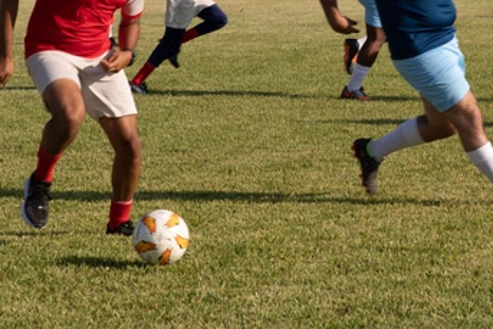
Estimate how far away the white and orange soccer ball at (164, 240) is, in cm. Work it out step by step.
Opposite edges: (131, 238), (190, 238)
Actual size ≈ 27.4 cm
Size in the image = 190 - 131 = 59 px
Focal length ≈ 1390 px
Depth = focal length · actual size / size in the image = 1390 · 27.4 / 59 = 645.5 cm
